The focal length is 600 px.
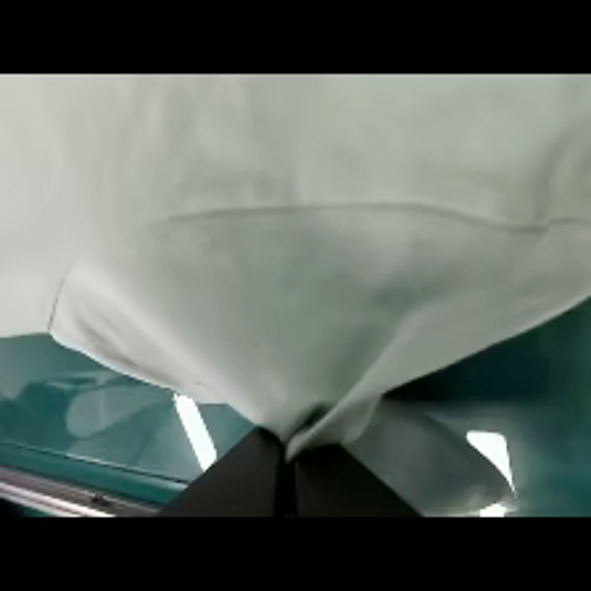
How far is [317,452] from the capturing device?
0.134m

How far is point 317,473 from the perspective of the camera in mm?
124

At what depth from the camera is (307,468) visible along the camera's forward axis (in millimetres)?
130

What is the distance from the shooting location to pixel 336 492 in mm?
114

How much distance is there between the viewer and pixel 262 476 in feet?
0.405
